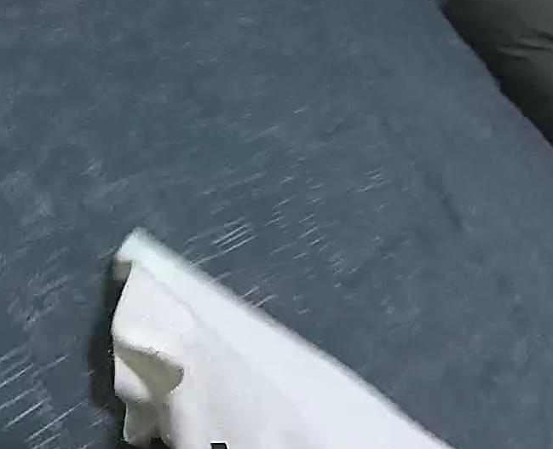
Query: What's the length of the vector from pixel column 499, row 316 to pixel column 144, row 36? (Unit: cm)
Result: 23.2
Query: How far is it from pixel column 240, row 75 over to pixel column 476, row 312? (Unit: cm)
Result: 16.6
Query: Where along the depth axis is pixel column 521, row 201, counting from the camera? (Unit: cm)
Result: 44.0
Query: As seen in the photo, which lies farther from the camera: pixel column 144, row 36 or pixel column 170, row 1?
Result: pixel column 170, row 1
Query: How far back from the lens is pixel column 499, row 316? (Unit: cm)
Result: 27.6
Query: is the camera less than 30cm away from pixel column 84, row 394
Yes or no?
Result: yes
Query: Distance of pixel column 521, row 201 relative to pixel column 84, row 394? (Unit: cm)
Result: 42.4
